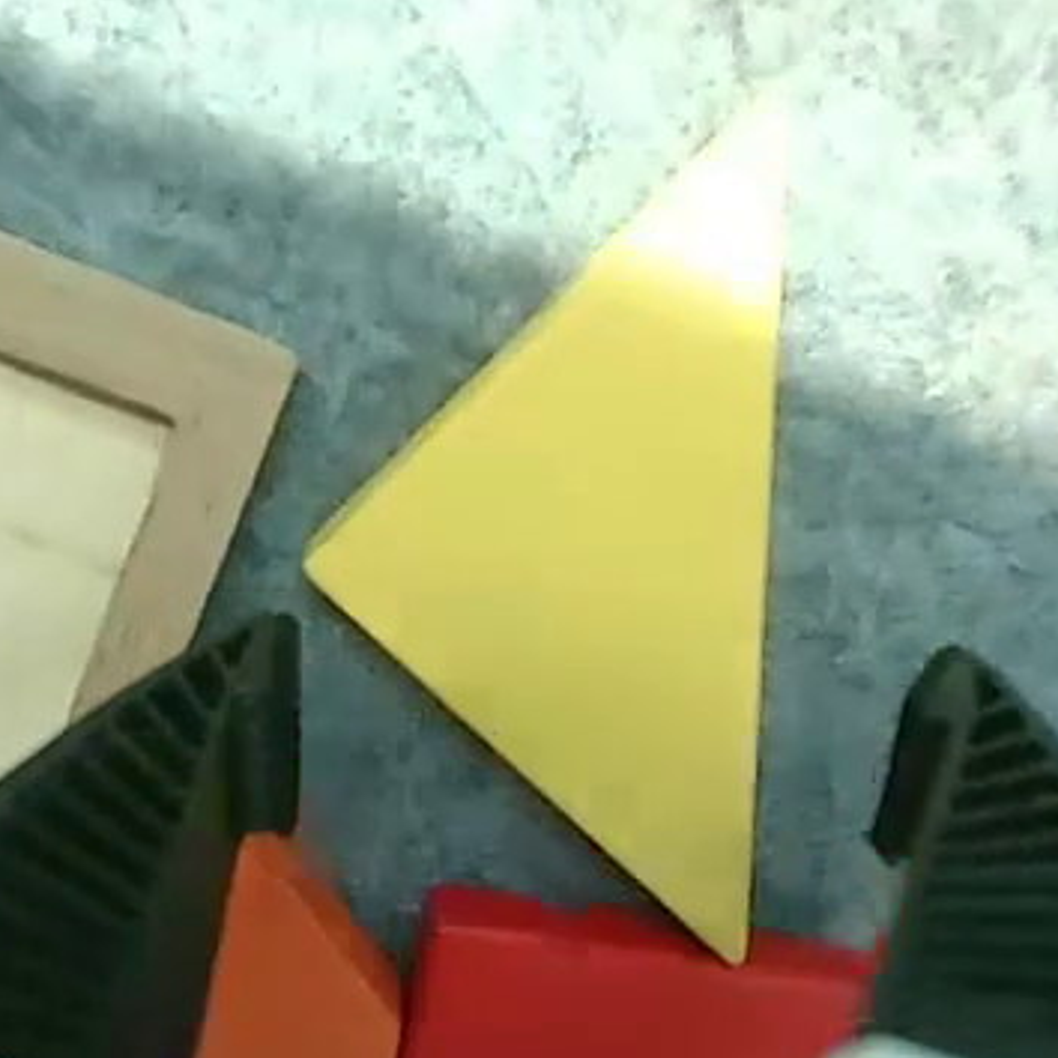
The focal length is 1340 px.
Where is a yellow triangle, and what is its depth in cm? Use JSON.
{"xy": [560, 551], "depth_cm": 13.9}
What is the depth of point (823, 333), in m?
0.140
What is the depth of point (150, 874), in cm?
9.1
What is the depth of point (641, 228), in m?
0.134
